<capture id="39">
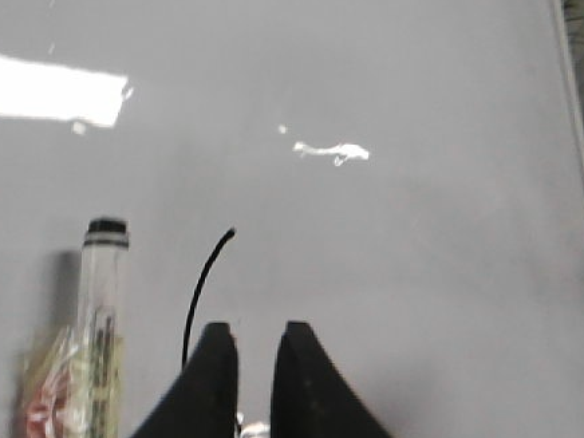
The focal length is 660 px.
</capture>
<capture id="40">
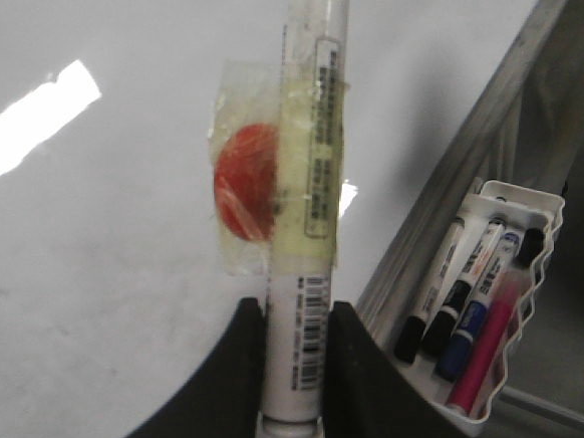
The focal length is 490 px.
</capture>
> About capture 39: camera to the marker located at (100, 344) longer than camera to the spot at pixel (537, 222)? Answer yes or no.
No
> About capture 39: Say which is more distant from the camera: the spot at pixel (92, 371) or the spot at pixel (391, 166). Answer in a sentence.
Seen from the camera, of the spot at pixel (92, 371) and the spot at pixel (391, 166) the further one is the spot at pixel (391, 166).
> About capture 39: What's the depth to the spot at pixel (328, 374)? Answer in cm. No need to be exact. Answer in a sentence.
The spot at pixel (328, 374) is at a depth of 10 centimetres.
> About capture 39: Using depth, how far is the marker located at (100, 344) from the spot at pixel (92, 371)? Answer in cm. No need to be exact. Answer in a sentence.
A string stretched from the marker located at (100, 344) to the spot at pixel (92, 371) would measure 1 centimetre.
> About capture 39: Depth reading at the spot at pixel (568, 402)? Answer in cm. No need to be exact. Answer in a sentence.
The distance between the lens and the spot at pixel (568, 402) is 49 centimetres.
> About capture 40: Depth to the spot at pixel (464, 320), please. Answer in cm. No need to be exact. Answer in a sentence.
The spot at pixel (464, 320) has a depth from the camera of 39 centimetres.
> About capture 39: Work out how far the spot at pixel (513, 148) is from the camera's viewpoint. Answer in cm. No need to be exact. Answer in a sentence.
The range from the camera to the spot at pixel (513, 148) is 50 centimetres.
